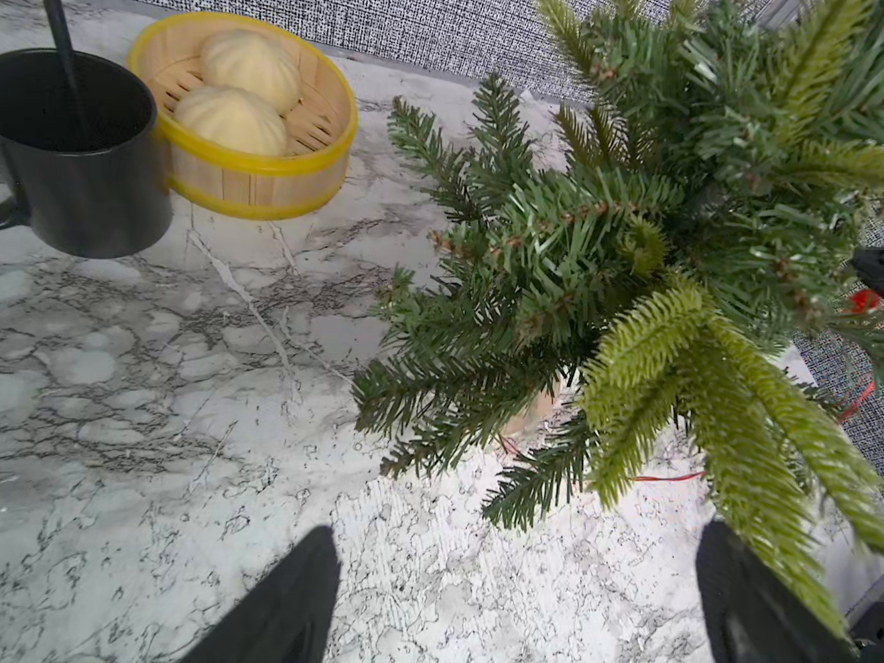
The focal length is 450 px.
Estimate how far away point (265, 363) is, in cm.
32.9
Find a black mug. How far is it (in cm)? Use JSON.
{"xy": [90, 184], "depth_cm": 26.1}
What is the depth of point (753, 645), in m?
0.070
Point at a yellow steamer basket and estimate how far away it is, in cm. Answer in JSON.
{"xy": [247, 186], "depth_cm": 34.9}
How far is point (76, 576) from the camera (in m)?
0.236
